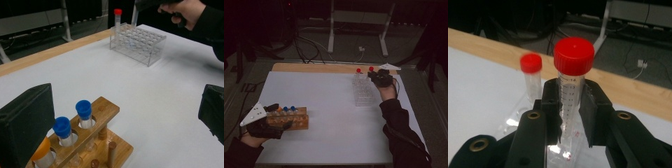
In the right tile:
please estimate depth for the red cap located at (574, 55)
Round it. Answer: It's 0.06 m away.
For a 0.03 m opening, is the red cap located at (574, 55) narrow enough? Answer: yes
